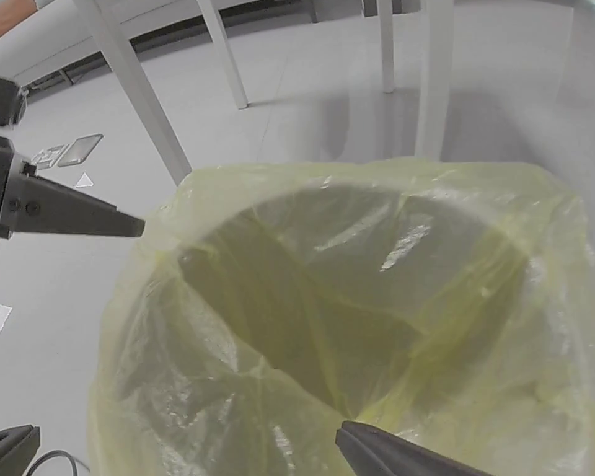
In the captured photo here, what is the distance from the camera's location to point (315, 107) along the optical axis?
0.705 metres

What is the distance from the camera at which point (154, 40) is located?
1329mm

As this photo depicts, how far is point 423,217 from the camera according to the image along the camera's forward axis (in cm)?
17.3

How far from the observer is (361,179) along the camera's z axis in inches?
7.19

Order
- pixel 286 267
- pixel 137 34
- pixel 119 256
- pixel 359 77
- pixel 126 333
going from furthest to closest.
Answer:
pixel 137 34 > pixel 359 77 > pixel 119 256 > pixel 286 267 > pixel 126 333

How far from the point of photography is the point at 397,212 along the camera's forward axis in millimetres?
177

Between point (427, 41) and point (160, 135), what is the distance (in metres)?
0.329

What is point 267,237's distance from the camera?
0.635 ft

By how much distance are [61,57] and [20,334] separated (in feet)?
4.542

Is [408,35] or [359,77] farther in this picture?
[408,35]

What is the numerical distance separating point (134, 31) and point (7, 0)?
4.304 ft

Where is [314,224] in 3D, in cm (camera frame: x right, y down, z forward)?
(1.0, -0.8, 19.4)

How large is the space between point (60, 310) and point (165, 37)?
1.407 m

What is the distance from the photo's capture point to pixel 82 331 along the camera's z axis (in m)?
0.415

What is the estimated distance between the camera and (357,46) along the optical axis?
2.921 ft

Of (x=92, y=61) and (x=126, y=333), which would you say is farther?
(x=92, y=61)

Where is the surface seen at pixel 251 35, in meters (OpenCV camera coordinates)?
(-0.126, -0.760, 1.113)

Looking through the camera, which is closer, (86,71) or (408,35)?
(408,35)

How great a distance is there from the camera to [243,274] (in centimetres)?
19.7

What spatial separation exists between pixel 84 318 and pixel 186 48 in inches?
47.21

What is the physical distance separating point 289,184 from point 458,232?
0.308ft

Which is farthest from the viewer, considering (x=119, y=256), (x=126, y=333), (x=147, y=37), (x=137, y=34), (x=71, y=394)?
(x=147, y=37)

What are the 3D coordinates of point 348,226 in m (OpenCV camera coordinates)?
(0.028, -0.006, 0.186)
